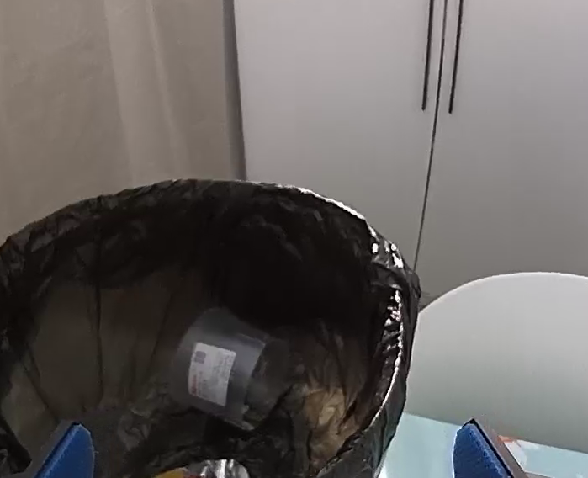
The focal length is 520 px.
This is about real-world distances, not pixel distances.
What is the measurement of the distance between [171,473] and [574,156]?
44.98 inches

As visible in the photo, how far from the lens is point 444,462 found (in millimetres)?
359

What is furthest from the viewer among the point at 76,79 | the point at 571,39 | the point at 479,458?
the point at 571,39

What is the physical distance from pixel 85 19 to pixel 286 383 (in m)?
0.67

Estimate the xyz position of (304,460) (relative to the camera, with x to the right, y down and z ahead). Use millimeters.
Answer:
(8, 159, 350)

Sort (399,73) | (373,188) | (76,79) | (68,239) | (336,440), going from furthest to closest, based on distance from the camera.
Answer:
(373,188) → (399,73) → (76,79) → (336,440) → (68,239)

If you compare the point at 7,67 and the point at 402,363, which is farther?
the point at 7,67

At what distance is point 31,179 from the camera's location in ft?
2.27

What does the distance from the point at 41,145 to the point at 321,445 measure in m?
0.60

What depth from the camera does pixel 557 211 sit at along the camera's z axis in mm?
1188

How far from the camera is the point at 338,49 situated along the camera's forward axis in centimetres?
115.9

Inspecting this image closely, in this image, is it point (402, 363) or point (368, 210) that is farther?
point (368, 210)

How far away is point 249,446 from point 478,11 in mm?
1009

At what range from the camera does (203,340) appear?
0.35 m

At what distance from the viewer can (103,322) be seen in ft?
1.16

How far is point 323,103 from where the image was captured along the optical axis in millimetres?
1256

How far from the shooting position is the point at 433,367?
1.450ft

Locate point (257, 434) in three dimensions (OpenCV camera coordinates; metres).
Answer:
(-0.026, 0.142, 0.358)

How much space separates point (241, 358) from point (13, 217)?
50.5cm

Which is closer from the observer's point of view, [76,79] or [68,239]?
[68,239]

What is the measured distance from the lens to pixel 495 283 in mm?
438

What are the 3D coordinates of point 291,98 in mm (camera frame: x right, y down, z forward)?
(-4, -354, 1277)

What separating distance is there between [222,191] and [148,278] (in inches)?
3.48
